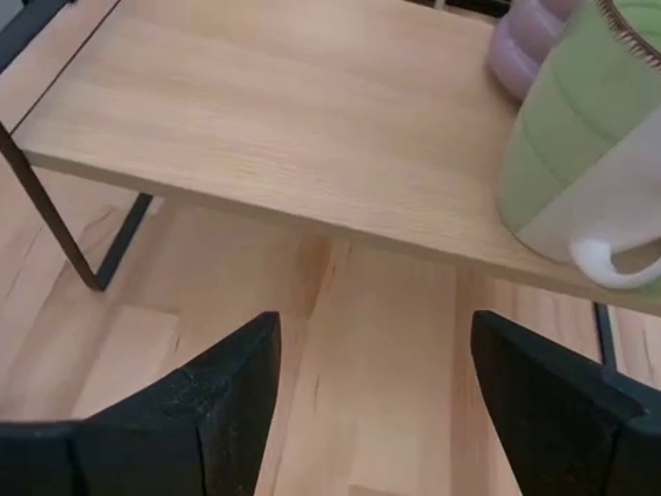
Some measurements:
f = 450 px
**If you measured from the camera, would the green mug at (x=618, y=153) or the surface at (x=276, y=112) be closer?**
The green mug at (x=618, y=153)

**how far apart the green mug at (x=618, y=153) and the surface at (x=276, y=112)**
Roughly 6 inches

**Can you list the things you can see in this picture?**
Mug, purple rounded object, wooden shelf, black metal frame, wooden surface, gripper fingers

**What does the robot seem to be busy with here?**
Possibly handling items on a shelf

**Please compute the straight-line distance between the surface at (x=541, y=239) and the surface at (x=574, y=155).**
Roughly 2 inches

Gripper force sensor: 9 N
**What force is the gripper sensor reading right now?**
9 N

**The surface at (x=277, y=345) is how far from the camera?**
Roughly 4 inches

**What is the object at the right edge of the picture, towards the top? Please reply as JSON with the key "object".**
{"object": "mug"}

